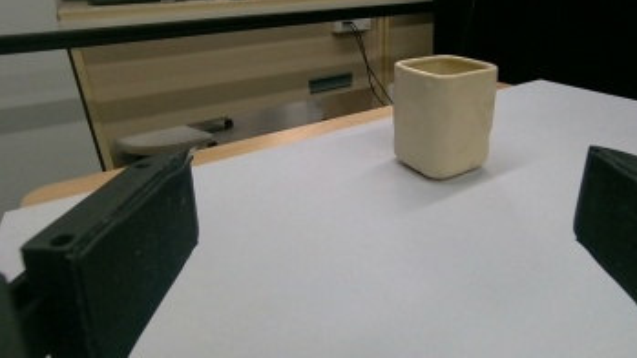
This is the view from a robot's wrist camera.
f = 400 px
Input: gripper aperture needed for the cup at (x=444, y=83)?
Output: 9.4 centimetres.
